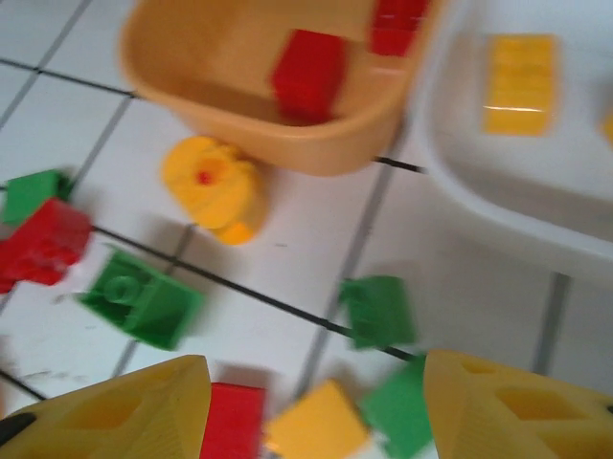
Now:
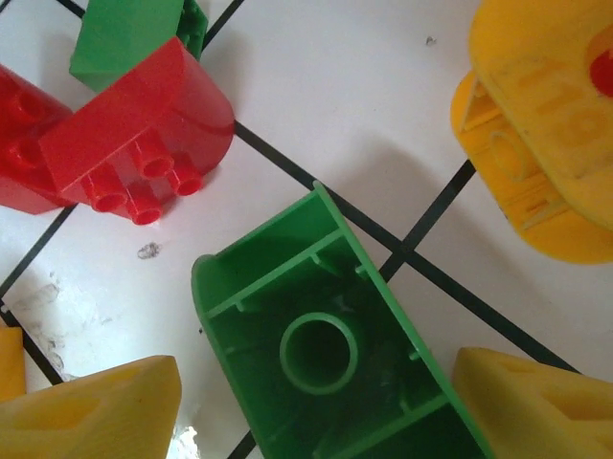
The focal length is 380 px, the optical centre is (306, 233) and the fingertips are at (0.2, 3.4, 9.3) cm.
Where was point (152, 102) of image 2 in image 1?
[44, 227]
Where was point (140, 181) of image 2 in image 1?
[46, 263]
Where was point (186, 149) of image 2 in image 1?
[67, 244]
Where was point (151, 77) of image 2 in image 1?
[41, 217]
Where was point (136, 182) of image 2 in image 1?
[44, 264]
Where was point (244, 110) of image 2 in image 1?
[97, 219]
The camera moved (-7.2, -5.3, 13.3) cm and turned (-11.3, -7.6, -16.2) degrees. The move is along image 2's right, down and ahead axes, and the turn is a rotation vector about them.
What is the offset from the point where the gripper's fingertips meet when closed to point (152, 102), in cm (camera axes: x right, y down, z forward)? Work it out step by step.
Same point in image 1: (44, 227)
Lens distortion: small, but the parallax is too slight for a reliable depth
Estimated depth: about 9.4 cm
Right of the camera = (x - centre x) * depth / focal length = (152 - 306) * 9.4 / 380 = -3.8 cm
Down from the camera = (y - centre y) * depth / focal length = (102 - 233) * 9.4 / 380 = -3.2 cm
From the fingertips = (right, down, depth) - fingertips = (-3.8, -3.2, 9.4) - (0.2, 3.4, 9.3) = (-4.0, -6.6, 0.1) cm
Would the fingertips close on that exact spot? no
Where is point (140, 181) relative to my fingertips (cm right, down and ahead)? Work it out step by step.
Same point in image 1: (46, 263)
Lens distortion: small
Without the rotation = (46, 263) rotated by (11.3, 7.6, 16.2) degrees = (121, 126)
Shift in y = 126 - 181 = -55 px
Pixels from centre = 126 - 233 = -107 px
Depth = (focal length * move down - pixels from centre * move ahead) / shift = (380 * (-5.3) - (-107) * 13.3) / (-55) = (-2014 - (-1423.1)) / (-55) = -590.9 / (-55) = 10.7 cm
Right of the camera = (x - centre x) * depth / focal length = (140 - 306) * 10.7 / 380 = -4.7 cm
Down from the camera = (y - centre y) * depth / focal length = (181 - 233) * 10.7 / 380 = -1.5 cm
From the fingertips = (right, down, depth) - fingertips = (-4.7, -1.5, 10.7) - (0.2, 3.4, 9.3) = (-4.9, -4.9, 1.4) cm
Would the fingertips close on that exact spot? no
